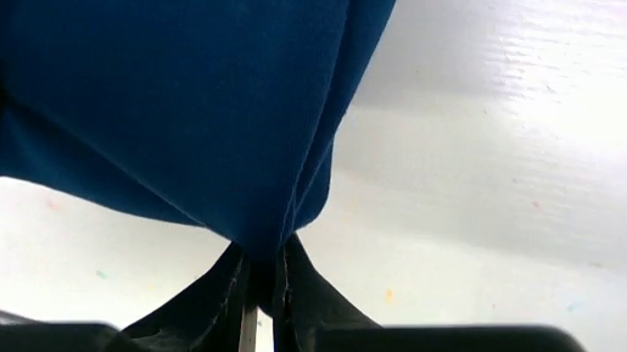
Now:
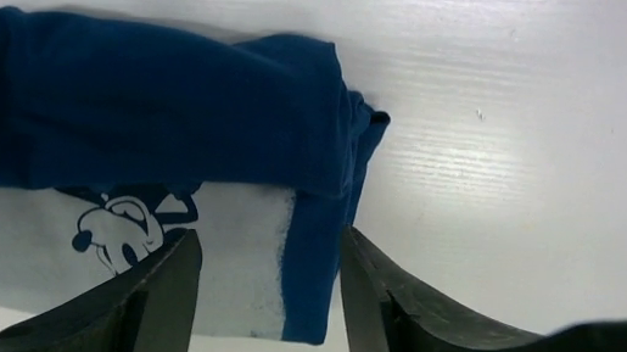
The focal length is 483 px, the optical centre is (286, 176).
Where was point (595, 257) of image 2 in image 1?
out of view
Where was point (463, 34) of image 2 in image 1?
out of view
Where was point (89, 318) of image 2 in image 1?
on the gripper
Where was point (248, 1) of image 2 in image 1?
out of view
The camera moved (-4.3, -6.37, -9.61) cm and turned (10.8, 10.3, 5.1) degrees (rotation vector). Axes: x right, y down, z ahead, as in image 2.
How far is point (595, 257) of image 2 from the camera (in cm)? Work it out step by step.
Match in image 1: out of view, so can't triangulate
Depth by eye ≈ 28.6 cm
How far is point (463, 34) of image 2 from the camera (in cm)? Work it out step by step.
Match in image 1: out of view, so can't triangulate
Depth by eye ≈ 23.9 cm
